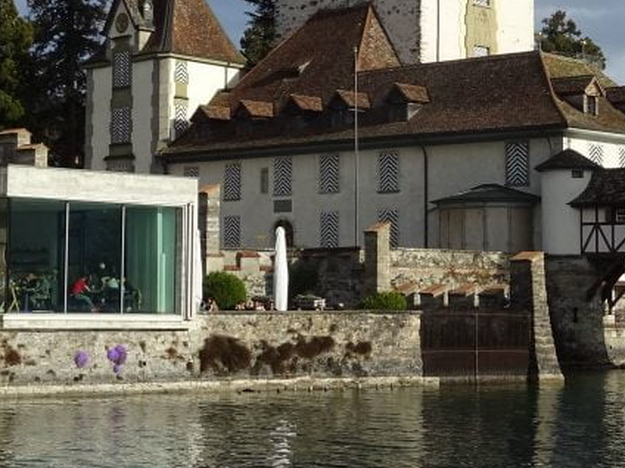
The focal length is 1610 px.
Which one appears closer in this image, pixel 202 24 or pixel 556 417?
pixel 556 417

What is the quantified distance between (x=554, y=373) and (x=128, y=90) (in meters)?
26.9

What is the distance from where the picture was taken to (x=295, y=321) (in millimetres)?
49291

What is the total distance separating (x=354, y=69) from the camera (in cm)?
7137

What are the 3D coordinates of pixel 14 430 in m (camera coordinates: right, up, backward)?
(-6.44, -4.25, -34.72)

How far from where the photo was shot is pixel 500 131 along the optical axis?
61.9 m

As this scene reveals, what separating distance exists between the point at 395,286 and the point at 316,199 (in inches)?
487

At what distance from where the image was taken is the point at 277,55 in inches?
3017

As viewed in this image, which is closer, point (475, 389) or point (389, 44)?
point (475, 389)

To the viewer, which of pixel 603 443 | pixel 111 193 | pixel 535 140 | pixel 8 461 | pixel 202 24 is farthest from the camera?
pixel 202 24

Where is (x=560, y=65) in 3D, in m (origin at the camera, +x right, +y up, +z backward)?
(10.20, 6.96, -66.84)

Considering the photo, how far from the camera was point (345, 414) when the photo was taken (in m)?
42.0

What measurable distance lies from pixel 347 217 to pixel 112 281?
22970 mm

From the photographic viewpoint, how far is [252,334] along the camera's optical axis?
158 feet

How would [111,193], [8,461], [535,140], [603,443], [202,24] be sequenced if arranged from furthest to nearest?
[202,24] → [535,140] → [111,193] → [603,443] → [8,461]

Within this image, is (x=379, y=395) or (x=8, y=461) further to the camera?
(x=379, y=395)

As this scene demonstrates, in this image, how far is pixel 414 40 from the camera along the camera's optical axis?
76989 millimetres

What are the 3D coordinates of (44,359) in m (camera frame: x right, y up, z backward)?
(-7.15, -3.37, -42.93)

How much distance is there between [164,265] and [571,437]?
13.5 meters

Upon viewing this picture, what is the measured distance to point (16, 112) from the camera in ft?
249

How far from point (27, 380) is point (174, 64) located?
32.2m

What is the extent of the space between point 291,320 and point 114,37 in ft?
94.8

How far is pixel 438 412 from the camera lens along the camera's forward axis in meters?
43.4
